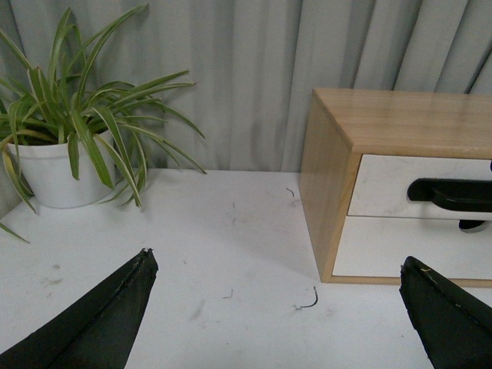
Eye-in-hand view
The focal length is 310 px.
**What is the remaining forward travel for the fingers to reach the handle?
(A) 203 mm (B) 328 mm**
A

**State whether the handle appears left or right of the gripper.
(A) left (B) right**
B

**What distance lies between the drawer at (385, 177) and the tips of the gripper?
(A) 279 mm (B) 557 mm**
A

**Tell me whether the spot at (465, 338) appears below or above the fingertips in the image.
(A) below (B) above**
A

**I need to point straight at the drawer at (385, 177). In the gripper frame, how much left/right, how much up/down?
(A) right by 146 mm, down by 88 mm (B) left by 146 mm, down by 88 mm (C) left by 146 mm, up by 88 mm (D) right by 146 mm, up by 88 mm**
A

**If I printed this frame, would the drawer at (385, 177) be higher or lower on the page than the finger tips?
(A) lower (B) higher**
B

